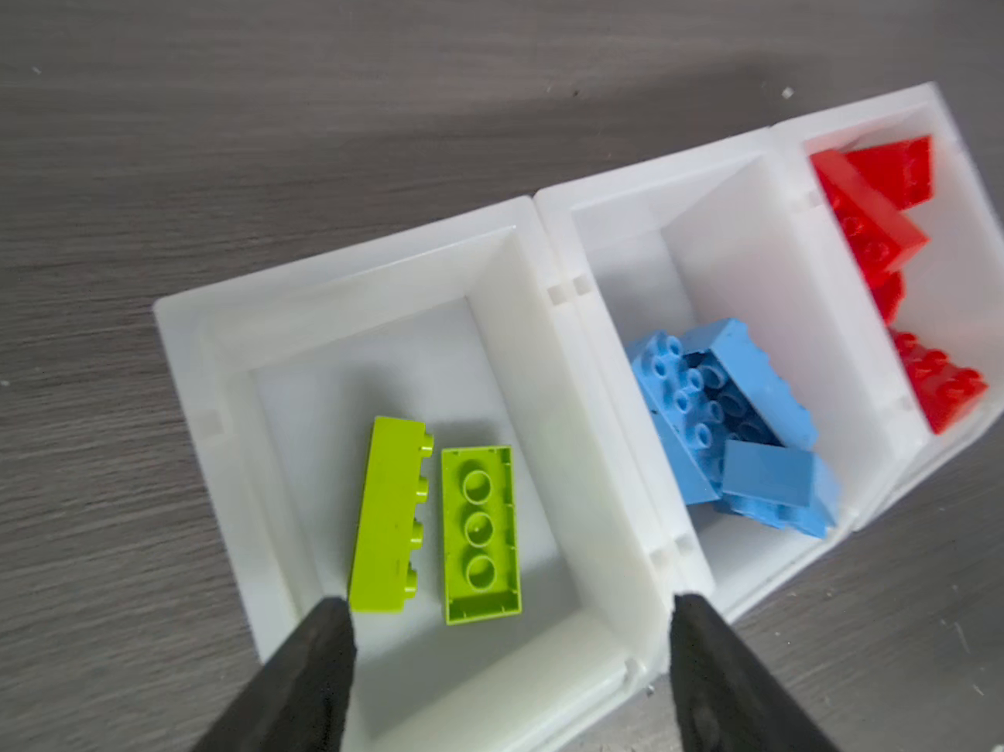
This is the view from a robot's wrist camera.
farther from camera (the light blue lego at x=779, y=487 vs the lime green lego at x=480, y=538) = The lime green lego
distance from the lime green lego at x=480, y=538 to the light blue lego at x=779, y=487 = 5 inches
